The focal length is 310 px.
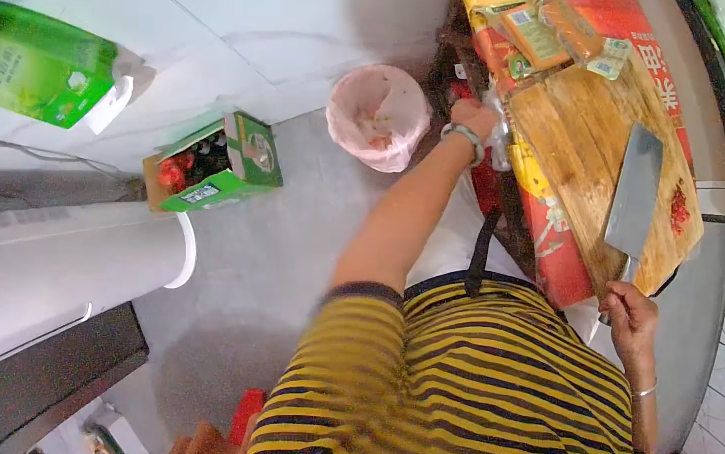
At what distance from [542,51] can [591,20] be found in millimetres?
140

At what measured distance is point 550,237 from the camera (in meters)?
0.37

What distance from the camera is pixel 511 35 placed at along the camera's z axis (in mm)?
316

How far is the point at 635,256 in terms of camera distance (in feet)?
1.04

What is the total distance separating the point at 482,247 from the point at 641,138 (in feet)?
1.08

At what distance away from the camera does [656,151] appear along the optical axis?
301 mm

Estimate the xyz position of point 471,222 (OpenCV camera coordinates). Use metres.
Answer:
(0.198, -0.008, 0.533)

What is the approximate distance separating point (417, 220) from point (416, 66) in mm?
569

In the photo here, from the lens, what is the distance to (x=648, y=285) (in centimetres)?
32.7

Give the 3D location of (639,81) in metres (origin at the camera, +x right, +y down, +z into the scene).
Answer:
(0.429, -0.234, 0.289)

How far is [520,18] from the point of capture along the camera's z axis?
0.31 metres

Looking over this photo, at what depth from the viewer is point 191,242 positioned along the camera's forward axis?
110.3 centimetres

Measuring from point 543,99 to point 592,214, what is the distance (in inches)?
6.83

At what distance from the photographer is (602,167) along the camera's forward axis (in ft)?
1.07

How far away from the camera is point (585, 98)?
315 millimetres

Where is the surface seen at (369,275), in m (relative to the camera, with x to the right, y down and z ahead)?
(0.007, 0.049, 0.309)

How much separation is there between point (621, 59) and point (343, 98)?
2.382ft
